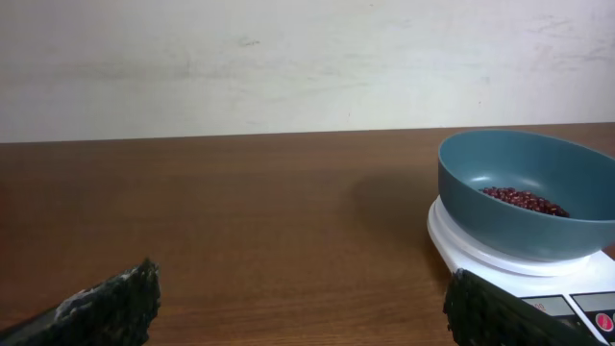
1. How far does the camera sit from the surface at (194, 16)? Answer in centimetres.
51.5 centimetres
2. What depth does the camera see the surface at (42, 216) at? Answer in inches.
15.7 inches
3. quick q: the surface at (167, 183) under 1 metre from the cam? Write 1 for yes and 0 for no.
1
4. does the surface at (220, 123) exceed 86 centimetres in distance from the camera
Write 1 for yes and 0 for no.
0
